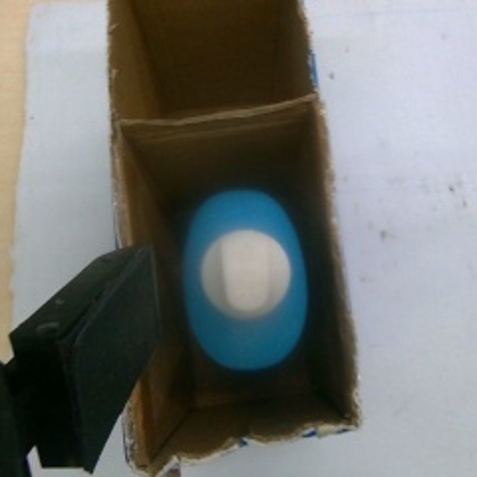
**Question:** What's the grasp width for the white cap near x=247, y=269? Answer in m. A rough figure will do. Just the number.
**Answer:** 0.03

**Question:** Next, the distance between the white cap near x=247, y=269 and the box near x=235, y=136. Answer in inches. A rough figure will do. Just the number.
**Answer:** 3

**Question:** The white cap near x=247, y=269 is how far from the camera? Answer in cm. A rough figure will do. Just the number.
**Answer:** 17

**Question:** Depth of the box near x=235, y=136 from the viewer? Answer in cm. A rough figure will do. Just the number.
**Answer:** 23

